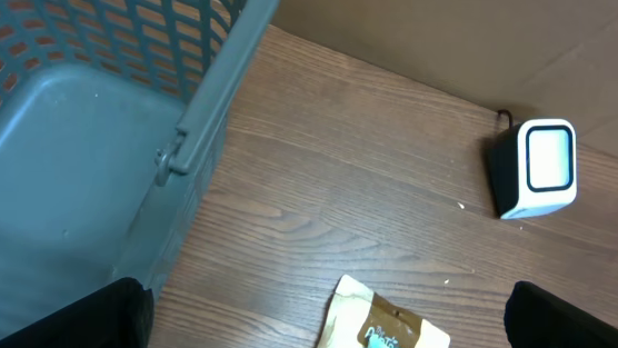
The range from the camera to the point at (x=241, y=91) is 19.4 inches.
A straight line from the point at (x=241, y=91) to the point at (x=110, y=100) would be 6.2 inches long.
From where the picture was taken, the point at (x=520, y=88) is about 19.7 inches away.
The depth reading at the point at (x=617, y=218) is 20.9 inches.
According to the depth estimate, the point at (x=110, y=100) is 17.1 inches from the camera.
